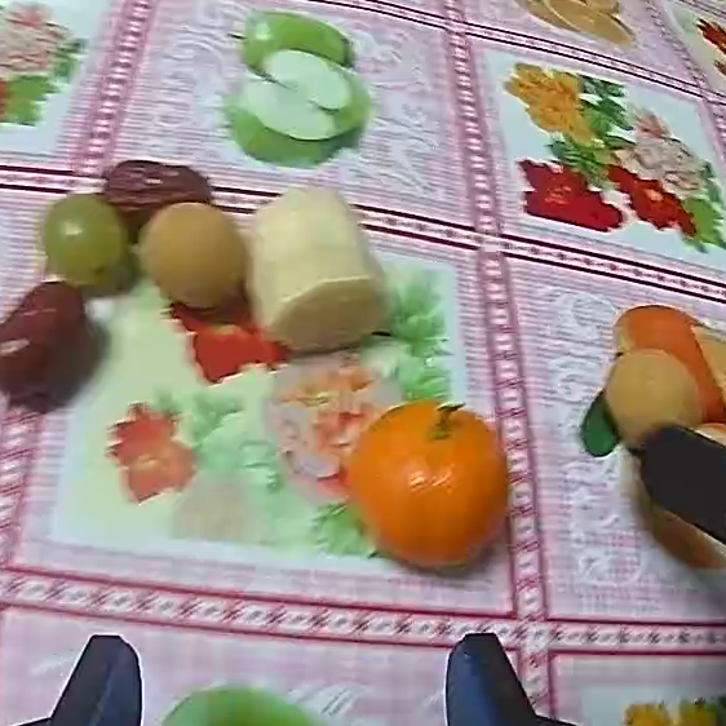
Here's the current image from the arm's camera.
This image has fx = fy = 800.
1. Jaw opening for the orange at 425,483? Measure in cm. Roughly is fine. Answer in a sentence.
The orange at 425,483 has a width of 3 centimetres.
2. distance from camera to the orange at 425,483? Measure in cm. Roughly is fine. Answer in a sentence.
The orange at 425,483 lies at roughly 16 centimetres from the camera.
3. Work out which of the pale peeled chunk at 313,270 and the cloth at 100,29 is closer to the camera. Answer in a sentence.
Of the pale peeled chunk at 313,270 and the cloth at 100,29, the one in front from the camera's view is the pale peeled chunk.
